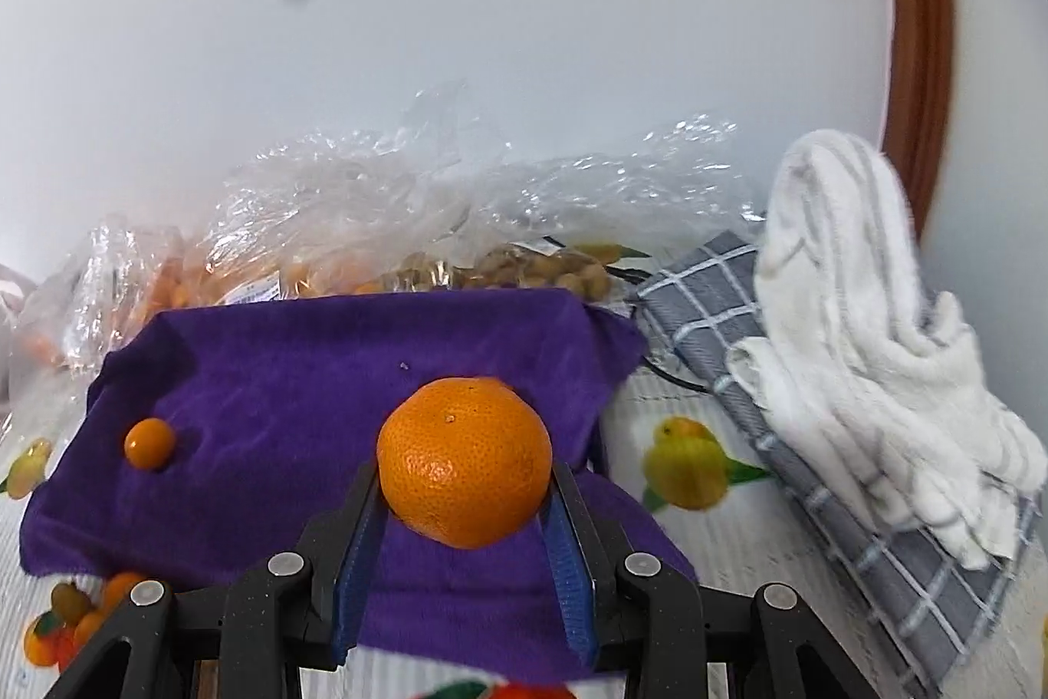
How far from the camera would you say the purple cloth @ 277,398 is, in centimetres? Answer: 29.5 centimetres
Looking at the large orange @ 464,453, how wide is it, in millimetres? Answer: 38 millimetres
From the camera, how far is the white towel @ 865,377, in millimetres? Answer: 174 millimetres
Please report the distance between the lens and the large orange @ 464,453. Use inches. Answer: 3.8 inches
